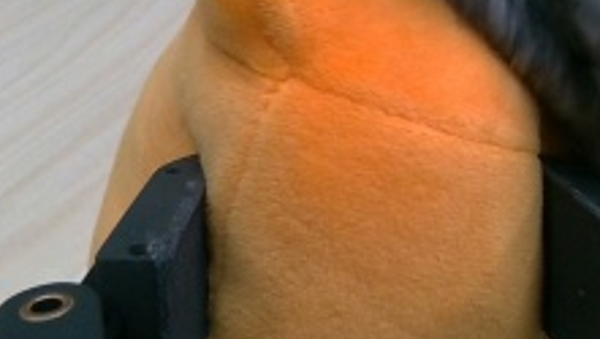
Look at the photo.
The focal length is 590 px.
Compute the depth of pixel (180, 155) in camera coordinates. 99 mm.
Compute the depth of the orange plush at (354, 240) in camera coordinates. 81 mm.
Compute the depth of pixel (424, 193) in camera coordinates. 80 mm.
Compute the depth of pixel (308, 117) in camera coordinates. 80 mm.
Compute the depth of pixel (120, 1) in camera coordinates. 371 mm.
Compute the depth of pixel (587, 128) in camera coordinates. 85 mm.
